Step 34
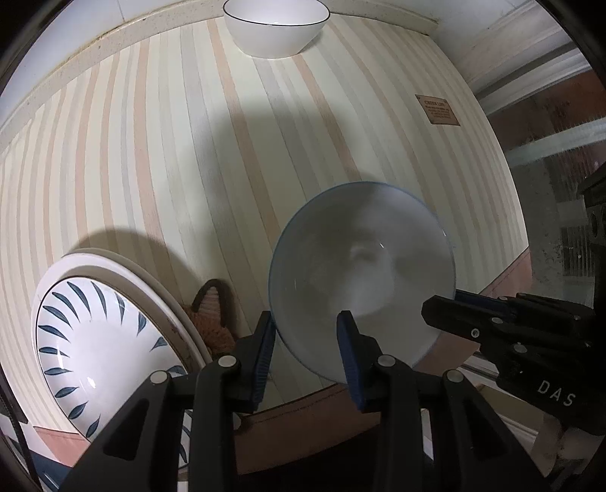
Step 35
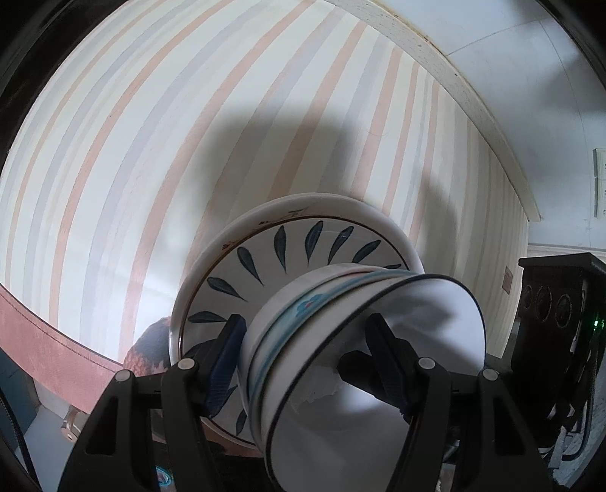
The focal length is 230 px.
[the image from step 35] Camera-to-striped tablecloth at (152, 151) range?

around 13.1 cm

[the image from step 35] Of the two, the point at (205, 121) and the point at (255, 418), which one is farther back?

the point at (205, 121)

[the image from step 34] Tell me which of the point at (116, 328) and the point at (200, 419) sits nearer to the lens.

the point at (200, 419)

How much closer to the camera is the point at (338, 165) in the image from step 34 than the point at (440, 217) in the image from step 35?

4.4 cm

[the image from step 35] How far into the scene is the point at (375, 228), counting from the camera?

around 17.6 cm

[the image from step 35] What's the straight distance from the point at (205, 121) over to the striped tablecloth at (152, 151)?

around 4.6 cm

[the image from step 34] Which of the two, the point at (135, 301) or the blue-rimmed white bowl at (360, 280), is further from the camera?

the blue-rimmed white bowl at (360, 280)

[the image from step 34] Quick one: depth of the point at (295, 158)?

around 18.7 cm

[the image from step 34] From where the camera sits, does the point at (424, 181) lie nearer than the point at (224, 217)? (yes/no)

no

